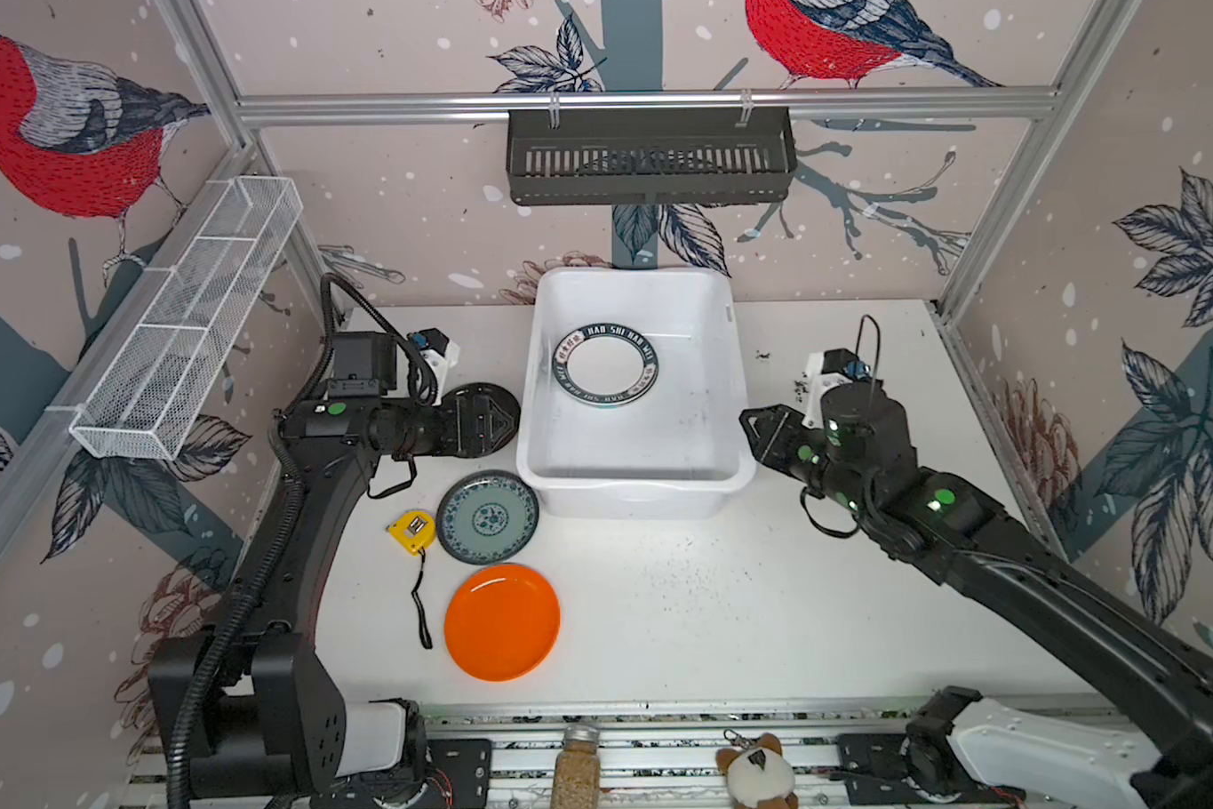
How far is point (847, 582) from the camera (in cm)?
89.2
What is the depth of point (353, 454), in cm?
54.8
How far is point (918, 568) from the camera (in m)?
0.56
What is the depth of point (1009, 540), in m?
0.51
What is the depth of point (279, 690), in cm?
40.3
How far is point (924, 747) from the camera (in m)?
0.66
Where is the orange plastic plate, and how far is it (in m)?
(501, 623), 0.848 m
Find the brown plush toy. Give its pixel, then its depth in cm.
(760, 778), 71.7 cm
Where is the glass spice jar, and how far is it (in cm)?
(578, 757), 71.9 cm
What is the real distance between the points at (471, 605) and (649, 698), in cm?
25.9
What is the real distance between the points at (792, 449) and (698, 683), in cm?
35.7
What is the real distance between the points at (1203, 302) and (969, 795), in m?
0.60
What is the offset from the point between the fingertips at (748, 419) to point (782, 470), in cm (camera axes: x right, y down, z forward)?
1.6, 4.7, -9.1
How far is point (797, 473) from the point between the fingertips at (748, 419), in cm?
11.0
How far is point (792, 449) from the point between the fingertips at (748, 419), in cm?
11.1
